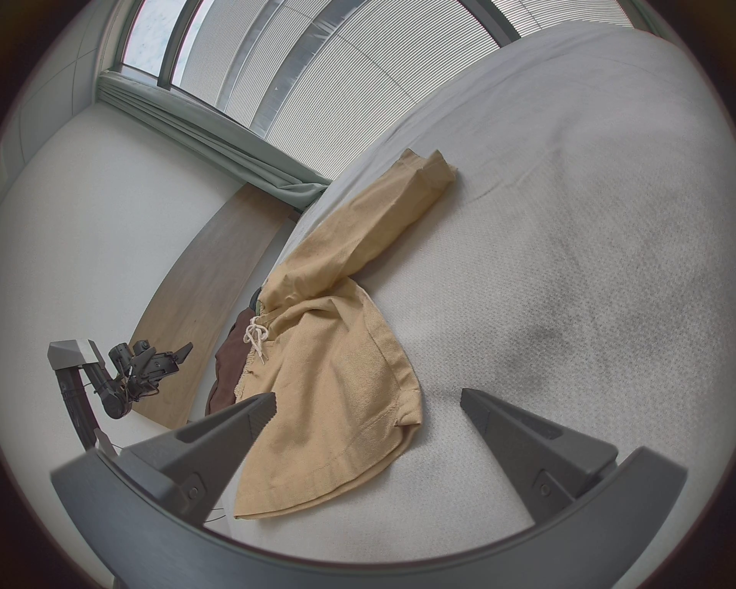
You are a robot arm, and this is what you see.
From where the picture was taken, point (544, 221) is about 0.077 m away.
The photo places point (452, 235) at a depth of 0.128 m.
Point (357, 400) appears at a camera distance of 0.110 m.
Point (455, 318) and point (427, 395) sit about 0.041 m from each other.
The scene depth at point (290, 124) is 0.879 m.
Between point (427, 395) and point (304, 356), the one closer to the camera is point (427, 395).
